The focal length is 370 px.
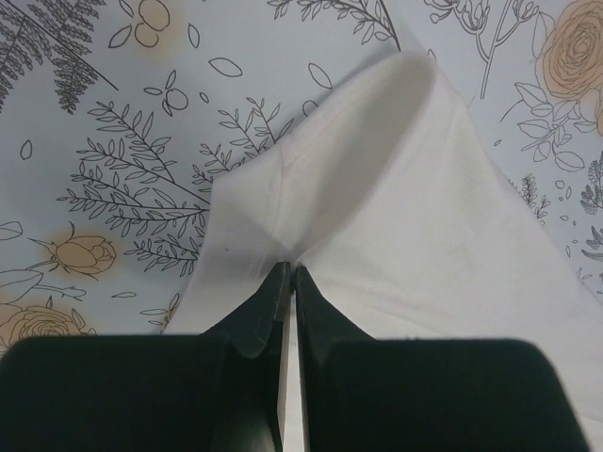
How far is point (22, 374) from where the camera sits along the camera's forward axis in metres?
0.031

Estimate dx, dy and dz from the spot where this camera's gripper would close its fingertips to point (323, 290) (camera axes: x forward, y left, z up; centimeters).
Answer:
(2.3, -1.5, -1.0)

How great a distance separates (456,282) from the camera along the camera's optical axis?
0.628 ft

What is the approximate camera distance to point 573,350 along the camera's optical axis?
0.806ft

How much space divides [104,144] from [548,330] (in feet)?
0.870

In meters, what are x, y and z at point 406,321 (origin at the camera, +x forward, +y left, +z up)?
(0.194, -0.059, -0.049)

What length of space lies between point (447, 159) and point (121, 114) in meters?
0.127

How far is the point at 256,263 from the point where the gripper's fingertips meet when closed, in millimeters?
17

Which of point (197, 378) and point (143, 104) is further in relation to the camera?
point (143, 104)

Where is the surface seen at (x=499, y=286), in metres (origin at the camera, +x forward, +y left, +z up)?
(0.202, -0.113, -0.032)

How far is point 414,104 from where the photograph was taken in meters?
0.142

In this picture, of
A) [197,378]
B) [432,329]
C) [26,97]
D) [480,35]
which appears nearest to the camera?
[197,378]

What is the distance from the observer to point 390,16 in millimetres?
124

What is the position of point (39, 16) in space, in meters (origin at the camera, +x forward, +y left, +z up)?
(0.101, 0.071, 0.059)

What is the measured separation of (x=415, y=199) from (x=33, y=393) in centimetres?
15.3

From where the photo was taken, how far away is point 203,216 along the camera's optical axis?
13.8 cm

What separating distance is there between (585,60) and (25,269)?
9.11 inches

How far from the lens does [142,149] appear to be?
0.122m

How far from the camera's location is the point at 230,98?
0.402 ft

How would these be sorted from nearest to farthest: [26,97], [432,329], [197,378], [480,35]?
[197,378], [26,97], [480,35], [432,329]

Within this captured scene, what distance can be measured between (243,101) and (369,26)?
49mm

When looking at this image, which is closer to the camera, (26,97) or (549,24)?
(26,97)

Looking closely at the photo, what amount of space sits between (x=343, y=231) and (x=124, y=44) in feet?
0.341

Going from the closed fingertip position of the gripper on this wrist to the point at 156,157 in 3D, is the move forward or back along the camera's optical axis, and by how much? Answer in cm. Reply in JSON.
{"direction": "back", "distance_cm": 2.5}

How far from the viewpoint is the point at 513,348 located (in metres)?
0.033

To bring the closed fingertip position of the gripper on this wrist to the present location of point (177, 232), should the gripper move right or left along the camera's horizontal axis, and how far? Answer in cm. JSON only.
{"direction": "left", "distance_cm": 4.2}

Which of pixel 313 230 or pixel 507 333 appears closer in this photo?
pixel 313 230
